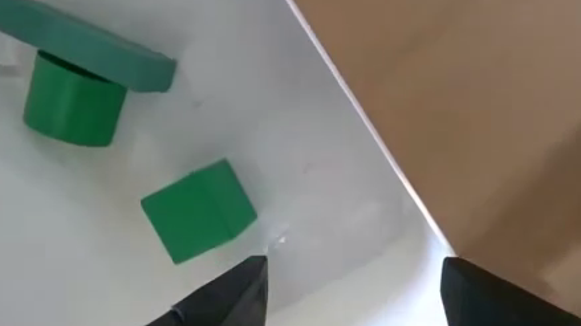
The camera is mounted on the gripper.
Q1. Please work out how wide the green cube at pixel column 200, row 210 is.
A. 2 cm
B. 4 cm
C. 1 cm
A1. B

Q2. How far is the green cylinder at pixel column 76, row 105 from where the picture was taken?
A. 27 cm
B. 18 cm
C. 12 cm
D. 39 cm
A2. B

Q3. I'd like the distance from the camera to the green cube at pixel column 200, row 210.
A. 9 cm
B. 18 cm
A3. B

